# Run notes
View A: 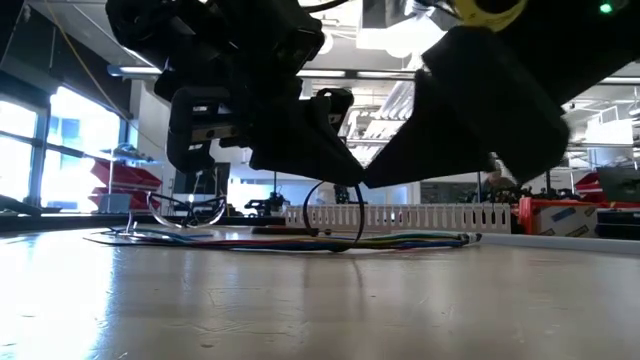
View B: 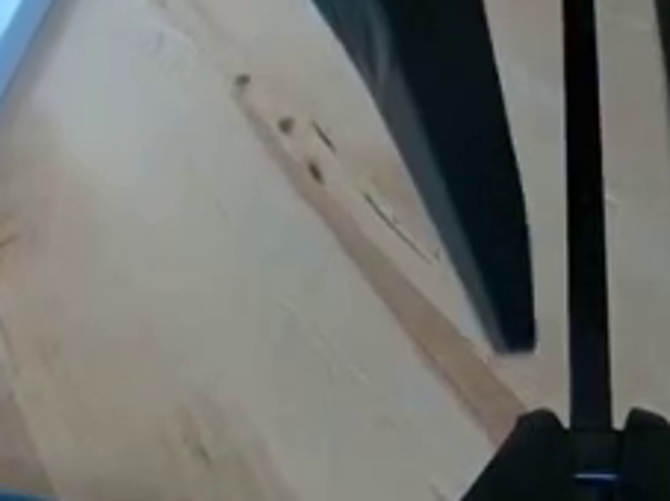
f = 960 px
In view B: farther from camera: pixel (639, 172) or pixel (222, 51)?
Pixel (222, 51).
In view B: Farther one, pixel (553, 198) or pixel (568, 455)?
Pixel (553, 198).
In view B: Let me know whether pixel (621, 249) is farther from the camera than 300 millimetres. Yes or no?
No.
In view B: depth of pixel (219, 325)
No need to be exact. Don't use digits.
Two hundred twenty-two millimetres.
